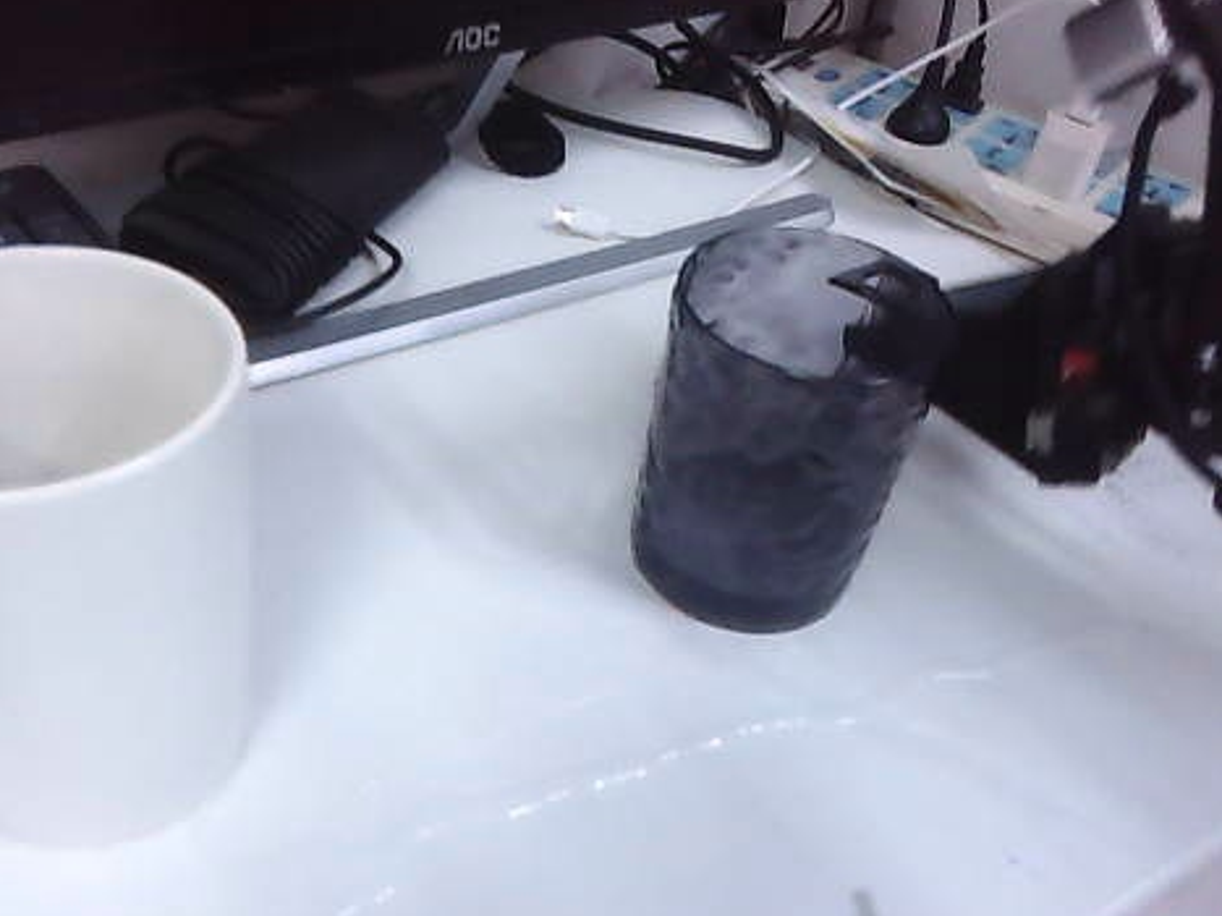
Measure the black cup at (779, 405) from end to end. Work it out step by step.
Actual span ≈ 11.9 cm
Endpoints: (700, 619), (842, 236)
Span in the image = √((842 - 700)² + (619 - 236)²) = 408 px
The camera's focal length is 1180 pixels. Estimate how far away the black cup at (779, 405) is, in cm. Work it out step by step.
Distance from the camera = focal length · actual span / span in the image = 1180 · 11.9 / 408 = 34.4 cm
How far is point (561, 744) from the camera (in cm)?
32.9
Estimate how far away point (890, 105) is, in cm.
69.5
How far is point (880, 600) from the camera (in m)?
0.381
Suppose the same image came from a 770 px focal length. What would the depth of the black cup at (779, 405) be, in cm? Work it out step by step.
Distance from the camera = focal length · actual span / span in the image = 770 · 11.9 / 408 = 22.5 cm
